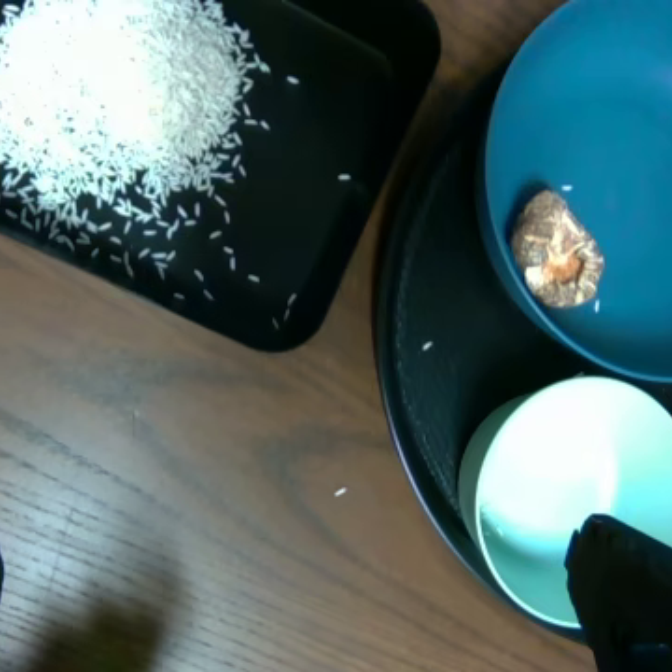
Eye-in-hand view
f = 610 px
Input: Considering the round black tray at pixel (465, 355) and the large dark blue bowl at pixel (661, 114), which is farther from the gripper's fingertip position? Format: JSON
Output: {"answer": "large dark blue bowl"}
Input: Looking at this image, if the gripper moves 50 centimeters forward, will the fingertips travel beyond the shallow black rectangular tray at pixel (359, 47)? Format: JSON
Output: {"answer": true}
Input: In the camera image, which side of the shallow black rectangular tray at pixel (359, 47) is the gripper on: left or right? Format: JSON
Output: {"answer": "left"}
Input: For reaching the shallow black rectangular tray at pixel (359, 47), does the round black tray at pixel (465, 355) go up or down in the picture? Format: JSON
Output: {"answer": "up"}
